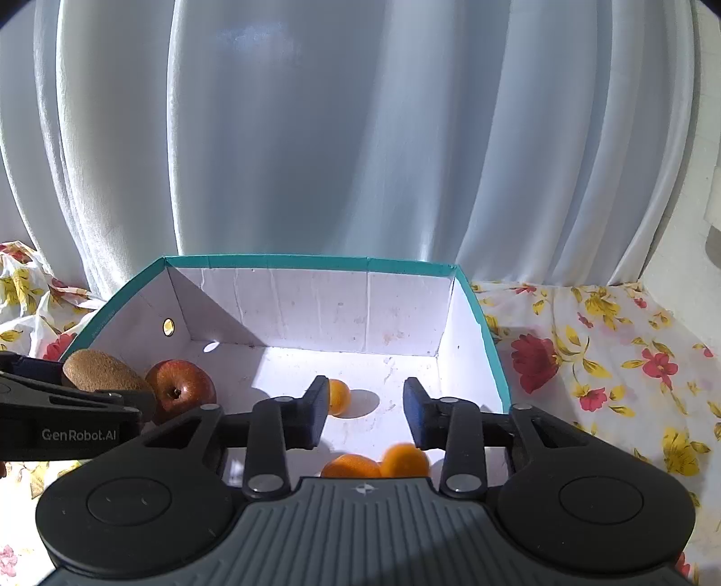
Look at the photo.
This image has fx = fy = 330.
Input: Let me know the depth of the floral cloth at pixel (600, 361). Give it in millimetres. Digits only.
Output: 322
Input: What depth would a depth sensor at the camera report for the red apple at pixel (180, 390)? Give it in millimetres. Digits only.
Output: 229
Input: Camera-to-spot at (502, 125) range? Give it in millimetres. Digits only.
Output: 314
